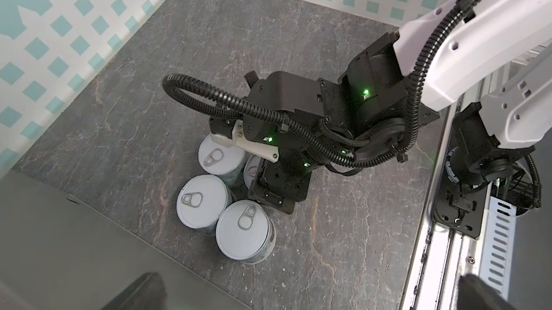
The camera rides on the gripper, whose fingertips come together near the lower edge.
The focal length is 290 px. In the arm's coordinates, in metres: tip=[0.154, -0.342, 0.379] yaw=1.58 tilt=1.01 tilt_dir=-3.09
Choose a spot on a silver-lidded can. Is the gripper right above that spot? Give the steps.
Silver-lidded can: at (244, 225)
Where the gripper would land: (321, 308)
Error right in the image ≈ -0.102 m
Error up in the image ≈ 0.093 m
Image right, in the arm's axes = (cos(yaw), sin(yaw)) = (cos(1.58), sin(1.58)) = (-0.009, 1.000)
Image up, in the arm's axes = (-sin(yaw), cos(yaw)) = (-1.000, -0.009)
Move = error right · image right + error up · image up = -0.102 · (-0.009, 1.000) + 0.093 · (-1.000, -0.009) = (-0.092, -0.103) m
Goal = tip + move = (0.154, -0.342) + (-0.092, -0.103) = (0.062, -0.445) m
Distance to move = √((-0.092)² + (-0.103)²) = 0.138 m
Lined up (within 0.02 m)? 0.138 ≥ 0.02, so no
